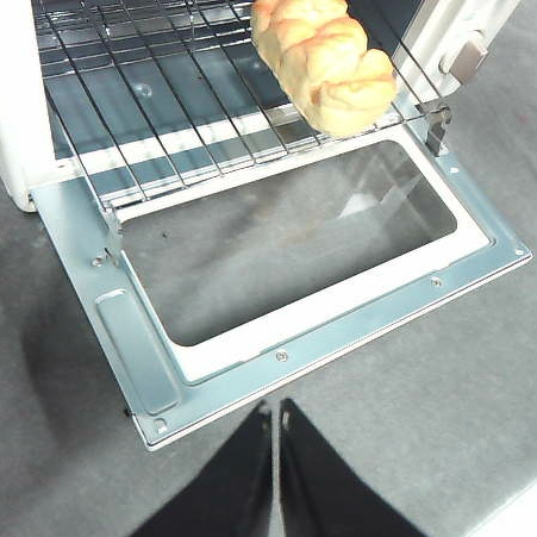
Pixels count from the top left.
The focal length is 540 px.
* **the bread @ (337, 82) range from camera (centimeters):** 32
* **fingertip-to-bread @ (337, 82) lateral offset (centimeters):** 3 right
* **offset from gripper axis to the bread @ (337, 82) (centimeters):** 3 right / 7 up
